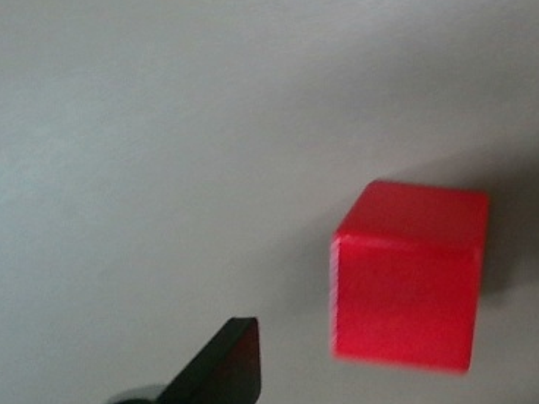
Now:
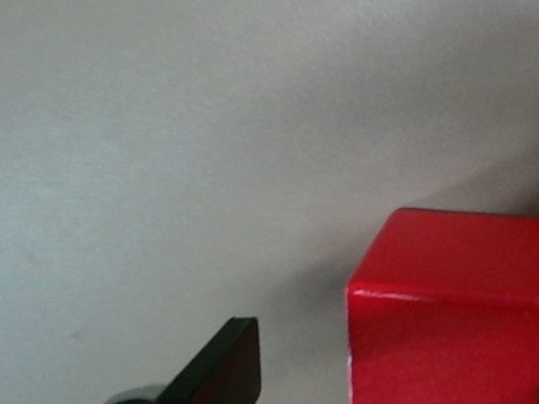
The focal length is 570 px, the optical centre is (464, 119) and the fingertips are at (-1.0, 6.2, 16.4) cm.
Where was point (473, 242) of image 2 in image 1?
[431, 207]
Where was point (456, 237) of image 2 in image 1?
[418, 203]
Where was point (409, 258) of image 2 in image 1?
[380, 218]
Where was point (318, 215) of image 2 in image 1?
[308, 186]
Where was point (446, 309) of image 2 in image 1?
[407, 255]
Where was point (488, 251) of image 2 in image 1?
[442, 214]
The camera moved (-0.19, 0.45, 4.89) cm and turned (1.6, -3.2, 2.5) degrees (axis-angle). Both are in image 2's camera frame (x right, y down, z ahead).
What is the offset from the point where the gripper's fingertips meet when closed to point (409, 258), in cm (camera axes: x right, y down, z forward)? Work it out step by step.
Same point in image 1: (380, 218)
Lens distortion: small
Without the rotation = (380, 218) rotated by (-1.6, 3.2, -2.5) degrees = (417, 237)
Disparity in y = 237 - 258 = -21 px
Pixels from centre = 237 - 119 = 118 px
Depth = (focal length * move down - pixels from centre * move ahead) / disparity = (570 * 0.45 - 118 * 4.89) / (-21) = (256.5 - 577.02) / (-21) = -320.52 / (-21) = 15.3 cm
Right of the camera = (x - centre x) * depth / focal length = (409 - 464) * 15.3 / 570 = -1.5 cm
Down from the camera = (y - centre y) * depth / focal length = (258 - 119) * 15.3 / 570 = 3.7 cm
From the fingertips = (right, down, depth) - fingertips = (-1.5, 3.7, 15.3) - (-1.0, 6.2, 16.4) = (-0.5, -2.5, -1.1) cm
Is that point where the fingertips would close? no
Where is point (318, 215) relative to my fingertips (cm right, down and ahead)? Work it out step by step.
Same point in image 1: (308, 186)
Lens distortion: small
Without the rotation = (308, 186) rotated by (-1.6, 3.2, -2.5) degrees = (345, 207)
Disparity in x = 345 - 318 = 27 px
Pixels from centre = 345 - 464 = -119 px
Depth = (focal length * move right - pixels from centre * move ahead) / disparity = (570 * (-0.19) - (-119) * 4.89) / 27 = (-108.3 - (-581.91)) / 27 = 473.61 / 27 = 17.5 cm
Right of the camera = (x - centre x) * depth / focal length = (318 - 464) * 17.5 / 570 = -4.5 cm
Down from the camera = (y - centre y) * depth / focal length = (215 - 119) * 17.5 / 570 = 2.9 cm
From the fingertips = (right, down, depth) - fingertips = (-4.5, 2.9, 17.5) - (-1.0, 6.2, 16.4) = (-3.5, -3.3, 1.1) cm
Is that point where the fingertips would close? no
